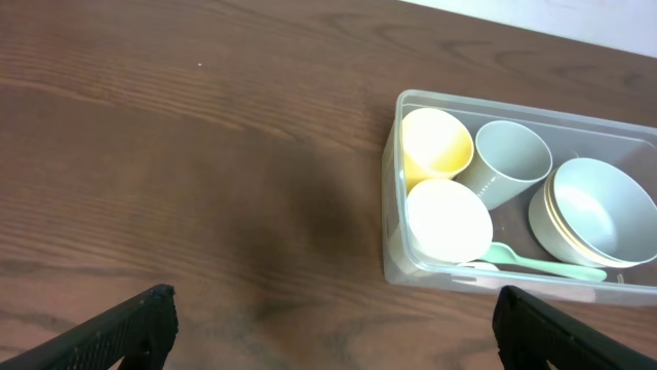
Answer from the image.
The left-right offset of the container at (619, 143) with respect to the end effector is 32.5 cm right.
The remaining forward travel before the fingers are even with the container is 28.6 cm.
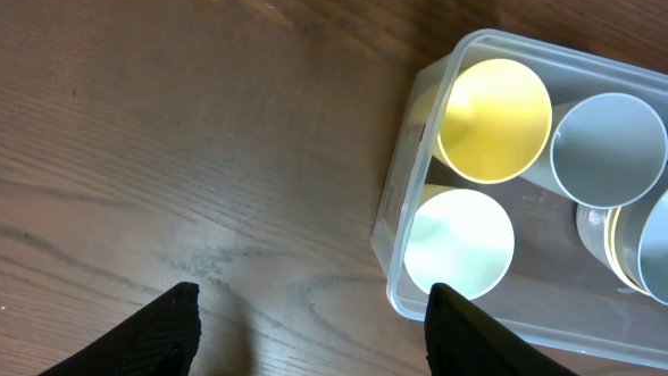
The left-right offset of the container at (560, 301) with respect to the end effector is 24.5 cm right.
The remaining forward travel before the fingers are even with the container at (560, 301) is 19.2 cm.
